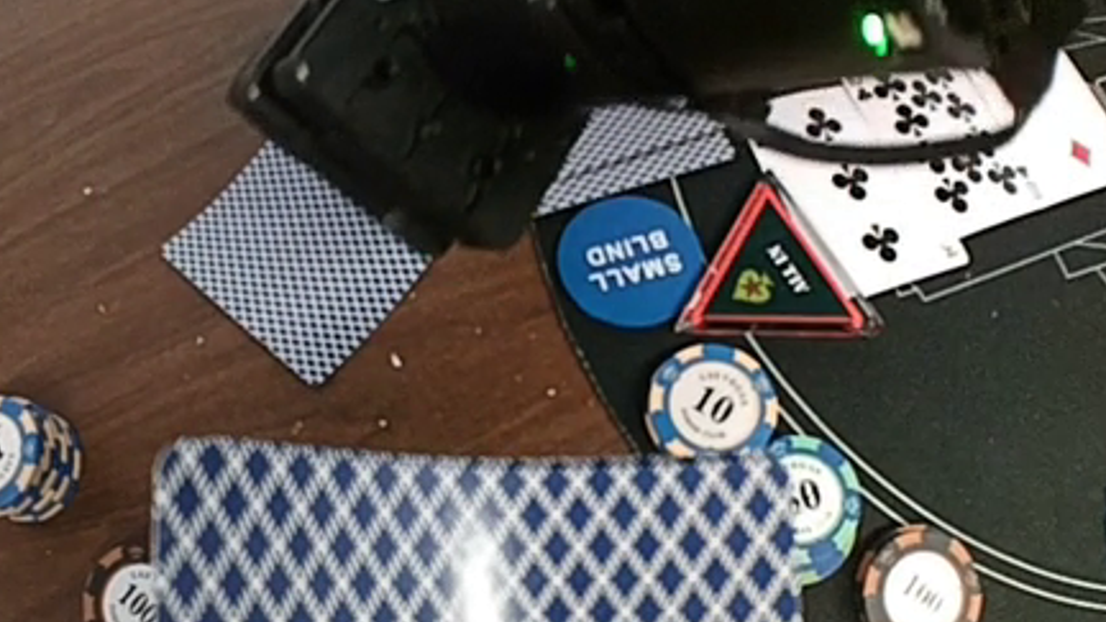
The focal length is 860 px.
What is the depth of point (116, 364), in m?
0.286
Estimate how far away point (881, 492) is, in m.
0.254
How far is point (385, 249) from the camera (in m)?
0.296
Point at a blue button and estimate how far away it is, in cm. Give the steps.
Position in the image: (628, 257)
Edges: (563, 233), (693, 288)
Span in the image = sqrt((693 - 563)**2 + (288 - 233)**2) = 141 px
True span ~ 4.8 cm
Distance from the camera = focal length * true span / span in the image = 860 * 4.8 / 141 = 29.3 cm
